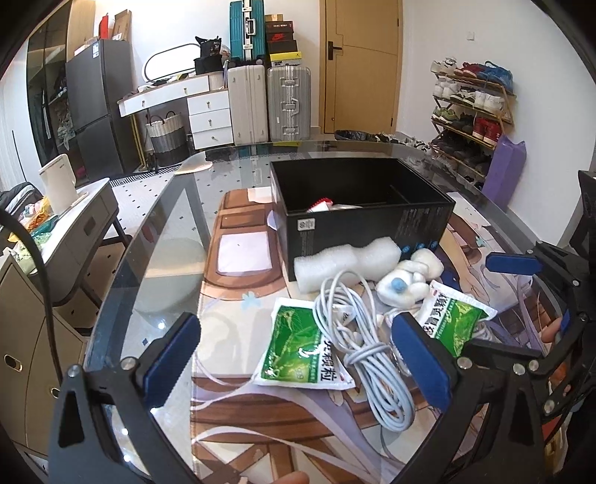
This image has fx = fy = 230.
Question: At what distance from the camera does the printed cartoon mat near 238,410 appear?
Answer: Roughly 12.4 cm.

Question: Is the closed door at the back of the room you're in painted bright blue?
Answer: No, it's a tan wood colour.

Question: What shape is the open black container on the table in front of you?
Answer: It is a rectangular box with straight sides.

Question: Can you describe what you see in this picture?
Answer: A glass table holds an open black box, a bundle of pale cable, green-and-white packets and a white plush-looking item, with suitcases, a shoe rack and a door in the room behind.

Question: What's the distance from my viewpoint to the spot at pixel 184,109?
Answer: 168.6 cm.

